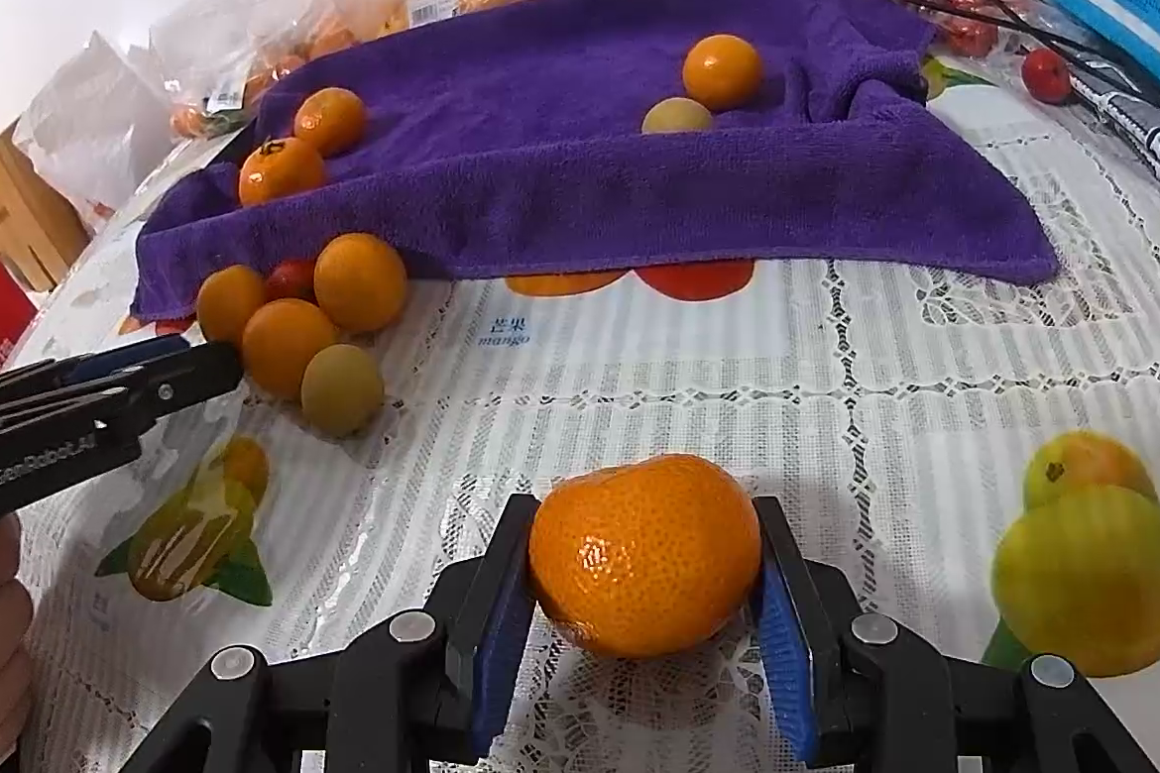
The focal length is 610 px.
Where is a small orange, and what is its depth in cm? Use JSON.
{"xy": [644, 557], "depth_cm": 9.1}
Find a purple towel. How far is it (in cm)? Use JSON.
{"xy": [508, 155], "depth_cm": 17.7}
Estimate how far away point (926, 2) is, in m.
0.26
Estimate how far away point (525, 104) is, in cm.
28.2
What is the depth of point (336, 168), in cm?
28.0
